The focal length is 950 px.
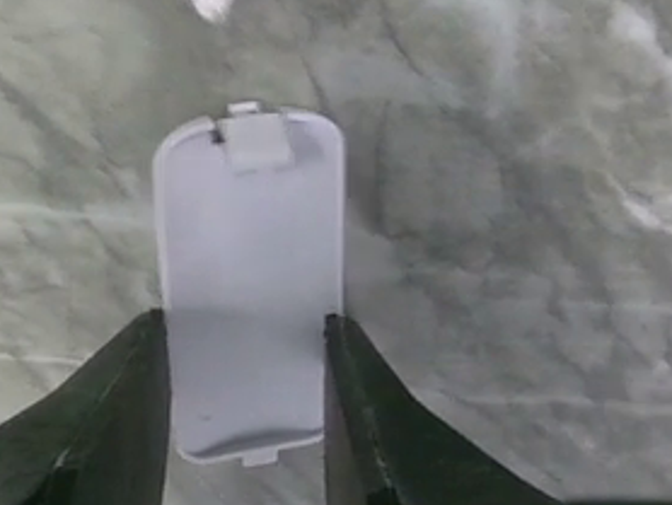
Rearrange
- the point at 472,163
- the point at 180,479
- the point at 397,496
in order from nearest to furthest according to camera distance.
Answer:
the point at 397,496 < the point at 472,163 < the point at 180,479

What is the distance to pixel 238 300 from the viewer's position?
0.147 metres

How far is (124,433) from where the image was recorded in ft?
0.334

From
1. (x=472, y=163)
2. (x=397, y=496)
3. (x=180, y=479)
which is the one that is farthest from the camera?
(x=180, y=479)

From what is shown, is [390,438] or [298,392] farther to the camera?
[298,392]

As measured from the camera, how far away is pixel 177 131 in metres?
0.134

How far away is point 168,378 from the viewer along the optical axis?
0.457ft

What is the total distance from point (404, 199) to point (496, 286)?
21mm

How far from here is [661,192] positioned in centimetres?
13.9

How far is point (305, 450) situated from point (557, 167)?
0.066 meters

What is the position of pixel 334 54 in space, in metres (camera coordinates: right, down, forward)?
(0.000, -0.027, 0.129)

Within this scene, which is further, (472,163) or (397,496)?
(472,163)

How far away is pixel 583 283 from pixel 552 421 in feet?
0.090

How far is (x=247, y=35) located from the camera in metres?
0.128

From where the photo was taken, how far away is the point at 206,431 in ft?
0.527

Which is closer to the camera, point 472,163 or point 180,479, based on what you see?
point 472,163

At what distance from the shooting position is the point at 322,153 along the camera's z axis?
0.446 feet

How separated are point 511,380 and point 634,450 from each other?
26mm

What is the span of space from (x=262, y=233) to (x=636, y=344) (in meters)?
0.062

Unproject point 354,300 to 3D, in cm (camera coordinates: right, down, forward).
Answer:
(0.3, 0.7, 15.0)

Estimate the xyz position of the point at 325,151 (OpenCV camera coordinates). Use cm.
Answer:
(-0.2, -1.5, 13.6)

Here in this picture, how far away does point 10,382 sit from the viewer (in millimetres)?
161
